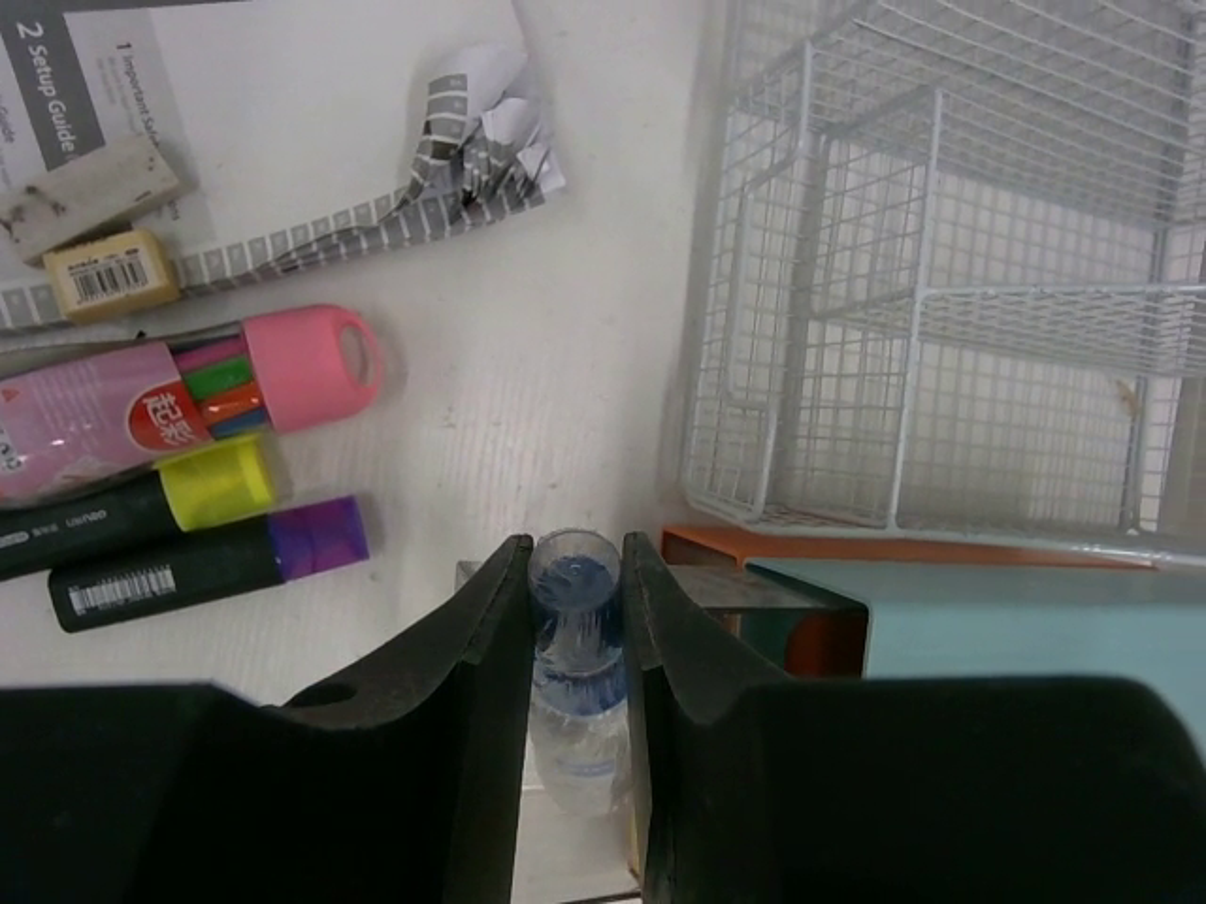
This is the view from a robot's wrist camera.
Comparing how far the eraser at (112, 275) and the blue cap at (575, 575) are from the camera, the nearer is the blue cap.
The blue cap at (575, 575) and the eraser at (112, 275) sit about twenty centimetres from each other.
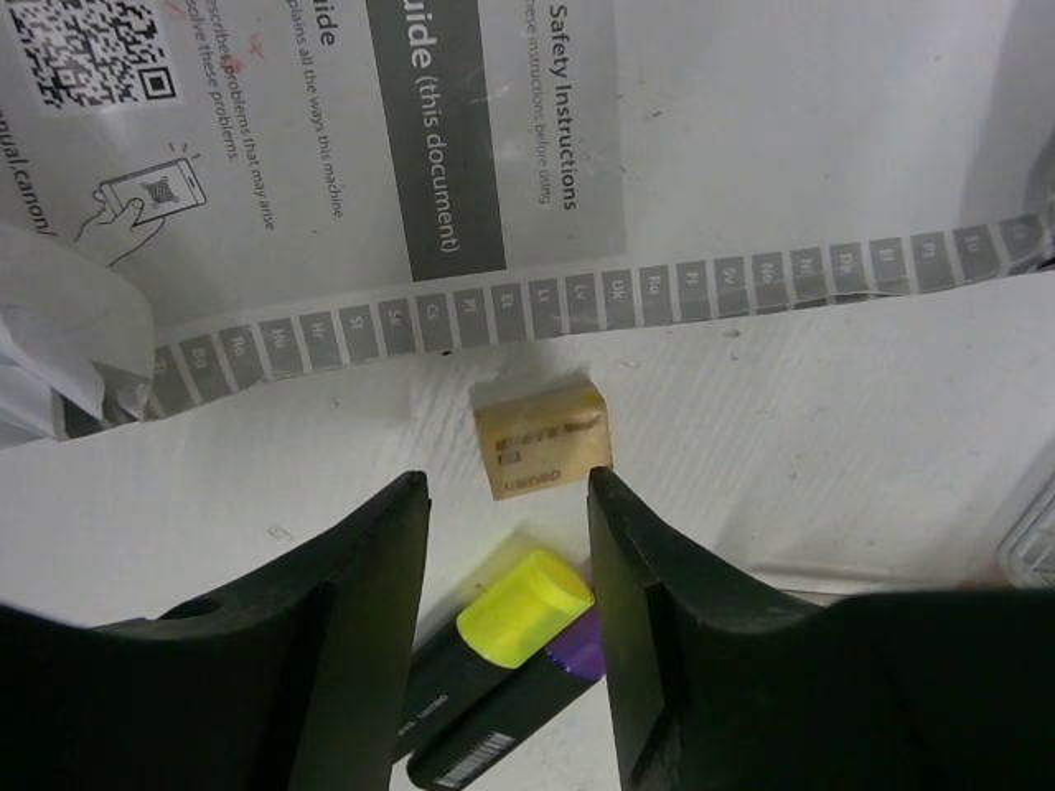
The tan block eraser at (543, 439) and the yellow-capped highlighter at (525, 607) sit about five centimetres from each other.
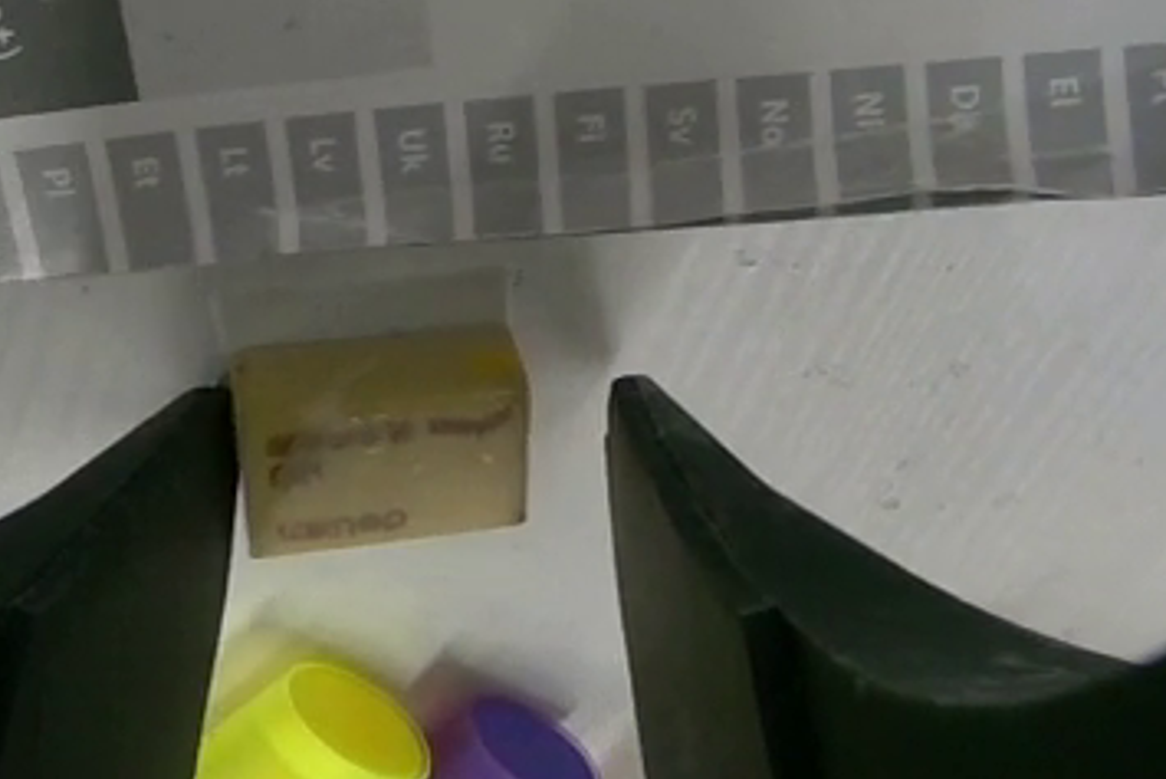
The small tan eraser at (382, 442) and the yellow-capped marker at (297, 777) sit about five centimetres from each other.
